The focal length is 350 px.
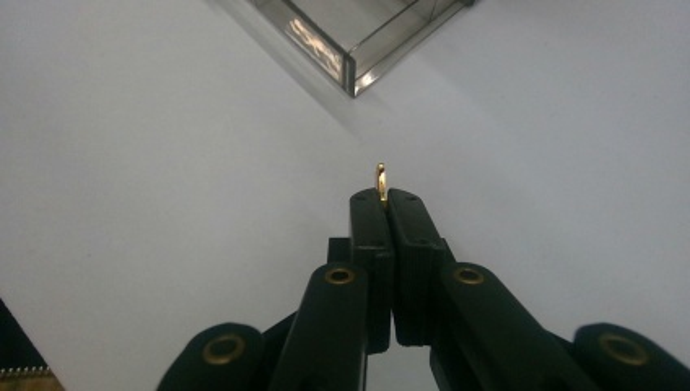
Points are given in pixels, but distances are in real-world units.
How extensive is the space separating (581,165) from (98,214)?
0.235m

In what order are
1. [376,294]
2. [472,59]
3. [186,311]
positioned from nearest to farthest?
1. [376,294]
2. [186,311]
3. [472,59]

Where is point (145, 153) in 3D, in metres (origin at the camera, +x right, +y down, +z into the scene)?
(-0.096, -0.021, 0.171)

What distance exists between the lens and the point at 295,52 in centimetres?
19.2

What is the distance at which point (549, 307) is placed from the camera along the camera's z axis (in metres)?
0.157

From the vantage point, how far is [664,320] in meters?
0.157

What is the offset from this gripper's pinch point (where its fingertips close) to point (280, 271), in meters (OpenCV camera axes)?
(-0.037, 0.025, 0.044)

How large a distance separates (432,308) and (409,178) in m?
0.105

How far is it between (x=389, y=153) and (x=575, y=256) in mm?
99

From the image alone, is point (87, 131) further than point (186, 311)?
Yes

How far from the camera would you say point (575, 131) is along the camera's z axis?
0.184 meters

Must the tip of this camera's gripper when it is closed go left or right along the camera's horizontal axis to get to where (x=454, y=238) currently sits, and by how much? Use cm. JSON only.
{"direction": "right", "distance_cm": 4.3}

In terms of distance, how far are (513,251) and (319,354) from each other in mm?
139

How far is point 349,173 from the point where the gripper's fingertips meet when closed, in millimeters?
63

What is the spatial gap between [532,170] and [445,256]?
0.415 ft

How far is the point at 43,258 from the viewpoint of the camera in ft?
0.504

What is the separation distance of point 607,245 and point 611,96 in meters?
0.083

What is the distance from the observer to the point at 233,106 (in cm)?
18.1

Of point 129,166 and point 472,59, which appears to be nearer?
point 129,166

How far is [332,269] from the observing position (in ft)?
0.236

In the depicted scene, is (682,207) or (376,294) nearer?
(376,294)

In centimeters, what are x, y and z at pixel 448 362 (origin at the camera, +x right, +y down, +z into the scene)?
(2.0, 3.2, 6.8)

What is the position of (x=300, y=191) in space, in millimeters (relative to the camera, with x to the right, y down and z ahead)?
(-21, -2, 168)

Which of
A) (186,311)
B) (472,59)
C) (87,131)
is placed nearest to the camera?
(186,311)

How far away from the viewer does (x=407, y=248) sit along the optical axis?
0.245 ft

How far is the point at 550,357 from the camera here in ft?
0.166

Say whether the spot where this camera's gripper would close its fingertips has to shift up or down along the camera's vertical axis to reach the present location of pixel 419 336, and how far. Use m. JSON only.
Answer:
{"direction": "down", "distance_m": 0.022}
